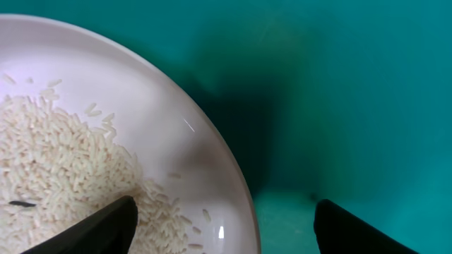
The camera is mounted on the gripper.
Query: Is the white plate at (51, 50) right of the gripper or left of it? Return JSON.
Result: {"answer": "left"}
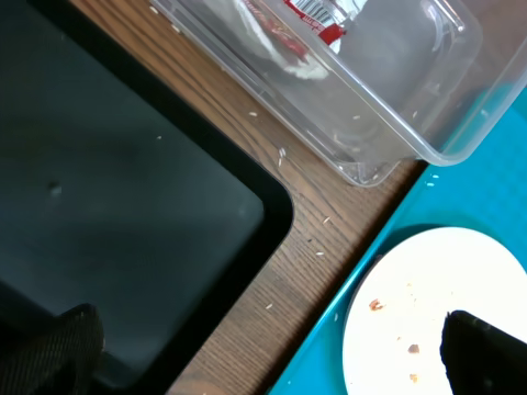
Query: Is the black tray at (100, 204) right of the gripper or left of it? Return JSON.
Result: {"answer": "left"}
